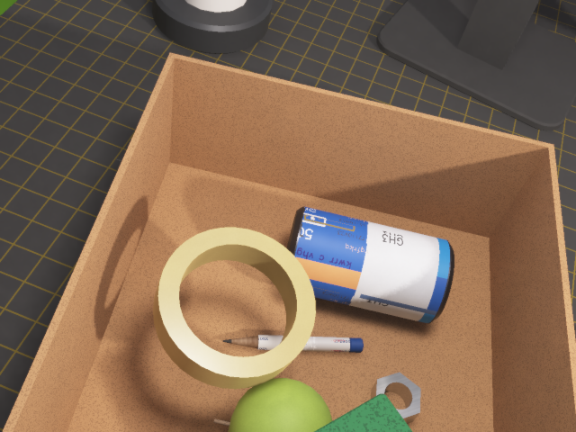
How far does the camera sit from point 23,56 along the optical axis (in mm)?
670

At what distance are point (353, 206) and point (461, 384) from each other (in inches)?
7.04

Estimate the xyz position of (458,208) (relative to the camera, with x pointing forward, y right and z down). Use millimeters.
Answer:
(598, 146, -7)

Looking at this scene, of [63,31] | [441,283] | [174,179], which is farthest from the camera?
[63,31]

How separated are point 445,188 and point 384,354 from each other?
14.9 cm

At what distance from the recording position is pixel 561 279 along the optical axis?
454 mm

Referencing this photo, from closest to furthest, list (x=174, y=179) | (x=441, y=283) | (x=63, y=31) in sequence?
(x=441, y=283) → (x=174, y=179) → (x=63, y=31)

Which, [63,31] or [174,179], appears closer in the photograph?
[174,179]

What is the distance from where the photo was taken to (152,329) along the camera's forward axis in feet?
1.680

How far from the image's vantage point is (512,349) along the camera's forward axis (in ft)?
1.664

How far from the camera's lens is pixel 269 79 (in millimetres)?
525

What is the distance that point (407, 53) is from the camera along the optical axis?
754 mm

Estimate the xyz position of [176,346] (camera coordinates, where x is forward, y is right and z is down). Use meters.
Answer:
(0.412, -0.066, 0.077)

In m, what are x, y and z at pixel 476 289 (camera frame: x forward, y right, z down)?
(0.583, 0.158, 0.061)

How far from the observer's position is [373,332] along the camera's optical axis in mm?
541

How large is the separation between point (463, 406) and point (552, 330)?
4.02 inches

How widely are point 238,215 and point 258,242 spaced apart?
0.132 m

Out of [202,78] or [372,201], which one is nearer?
[202,78]

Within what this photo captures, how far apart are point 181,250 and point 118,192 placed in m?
0.055

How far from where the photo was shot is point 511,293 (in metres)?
0.535

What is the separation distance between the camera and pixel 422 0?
822 millimetres

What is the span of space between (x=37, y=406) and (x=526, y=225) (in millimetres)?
369

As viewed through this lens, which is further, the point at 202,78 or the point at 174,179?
the point at 174,179
